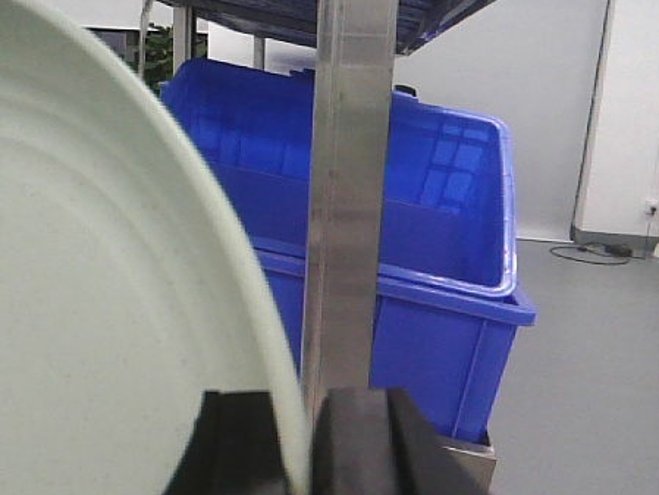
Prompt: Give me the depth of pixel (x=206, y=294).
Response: 13 centimeters

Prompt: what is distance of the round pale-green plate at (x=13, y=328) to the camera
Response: 16 centimeters

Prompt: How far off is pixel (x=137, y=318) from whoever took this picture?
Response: 15 centimeters

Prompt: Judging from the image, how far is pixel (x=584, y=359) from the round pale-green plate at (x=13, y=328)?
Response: 280 centimeters

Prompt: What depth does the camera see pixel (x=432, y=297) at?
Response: 68 centimeters

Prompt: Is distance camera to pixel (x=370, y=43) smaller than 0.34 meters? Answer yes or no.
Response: no

